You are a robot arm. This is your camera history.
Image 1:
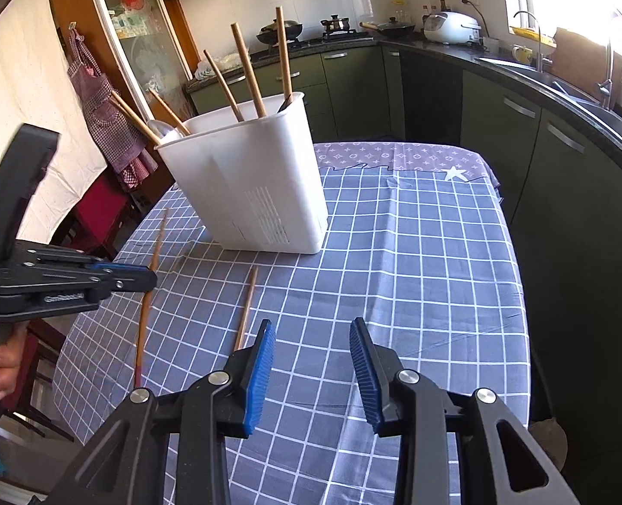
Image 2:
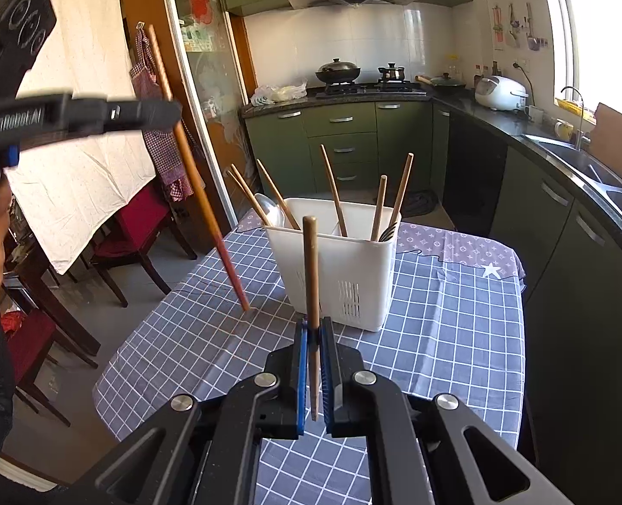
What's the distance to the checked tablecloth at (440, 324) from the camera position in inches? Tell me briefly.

Close to 12.8 inches.

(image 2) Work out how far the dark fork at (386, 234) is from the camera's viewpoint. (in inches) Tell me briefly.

Depth: 9.7 inches.

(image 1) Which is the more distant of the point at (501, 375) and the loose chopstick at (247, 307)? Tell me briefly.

The loose chopstick at (247, 307), by depth.

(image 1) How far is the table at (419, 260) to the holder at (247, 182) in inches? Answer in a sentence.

That's roughly 7.1 inches.

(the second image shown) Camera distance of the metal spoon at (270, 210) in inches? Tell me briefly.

11.9 inches from the camera.

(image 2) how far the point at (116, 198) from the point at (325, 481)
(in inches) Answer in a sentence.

That's roughly 47.5 inches.

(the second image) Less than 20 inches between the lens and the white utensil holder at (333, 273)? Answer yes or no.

Yes

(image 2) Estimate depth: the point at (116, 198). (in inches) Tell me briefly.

35.7 inches or so.

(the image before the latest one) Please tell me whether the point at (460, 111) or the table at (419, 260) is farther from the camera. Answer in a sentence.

The point at (460, 111), it's more distant.

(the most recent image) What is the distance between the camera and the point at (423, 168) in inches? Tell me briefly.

Maybe 69.6 inches.

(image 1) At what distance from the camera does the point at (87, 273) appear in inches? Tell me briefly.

4.9 inches from the camera.

